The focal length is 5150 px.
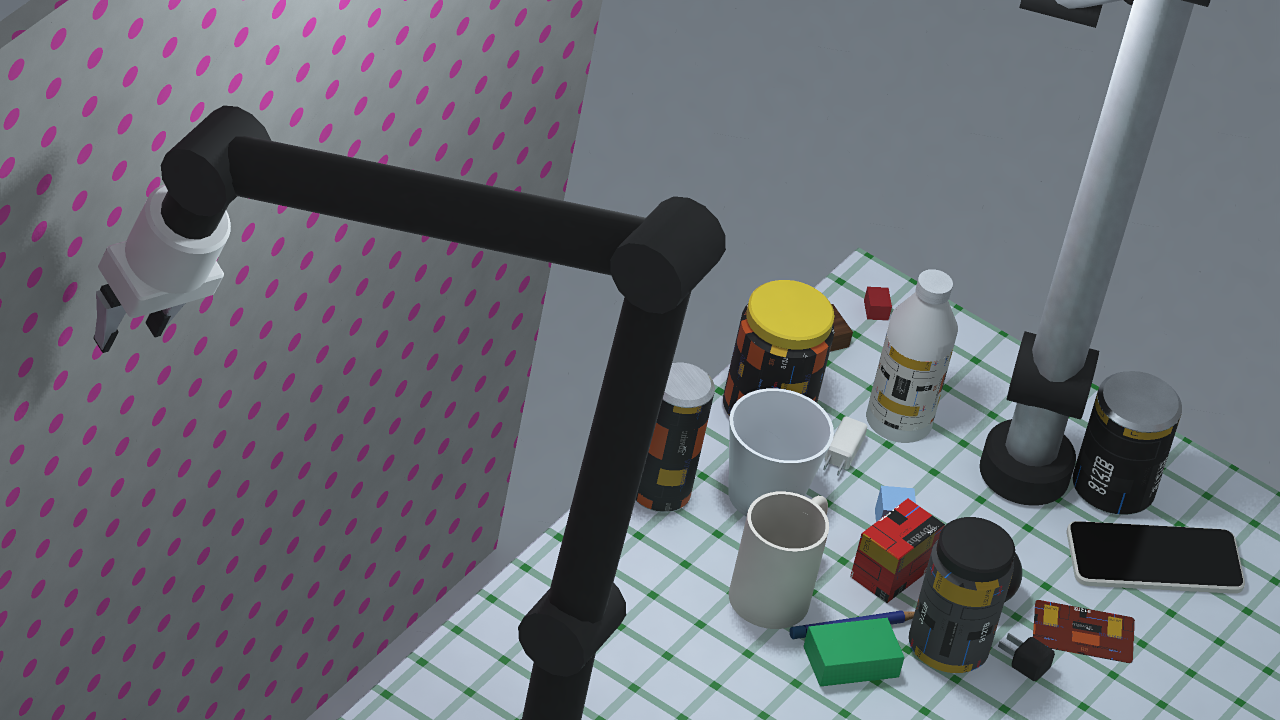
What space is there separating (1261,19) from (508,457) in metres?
1.346

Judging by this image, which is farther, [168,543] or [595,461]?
[168,543]

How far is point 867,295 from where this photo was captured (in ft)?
15.058

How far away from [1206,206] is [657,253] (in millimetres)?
2155

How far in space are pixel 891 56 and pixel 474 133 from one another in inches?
52.31

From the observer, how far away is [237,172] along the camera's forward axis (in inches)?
153.01

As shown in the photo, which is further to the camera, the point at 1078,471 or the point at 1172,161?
the point at 1172,161

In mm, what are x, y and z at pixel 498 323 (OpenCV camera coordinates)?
(-134, -35, 4888)

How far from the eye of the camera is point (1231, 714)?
14.117 ft

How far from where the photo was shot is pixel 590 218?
3741 millimetres

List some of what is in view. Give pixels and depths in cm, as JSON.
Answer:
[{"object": "block", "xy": [877, 303], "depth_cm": 457.9}]

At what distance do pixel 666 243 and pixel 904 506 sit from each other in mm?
712

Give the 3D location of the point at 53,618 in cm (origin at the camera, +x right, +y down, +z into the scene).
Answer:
(-49.8, 21.9, 436.7)

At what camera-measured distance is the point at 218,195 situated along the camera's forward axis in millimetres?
3895

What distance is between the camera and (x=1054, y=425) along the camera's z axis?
4.400m

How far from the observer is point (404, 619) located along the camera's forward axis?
507.6 centimetres

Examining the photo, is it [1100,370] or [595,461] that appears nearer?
[595,461]

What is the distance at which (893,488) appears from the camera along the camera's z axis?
4.394 meters
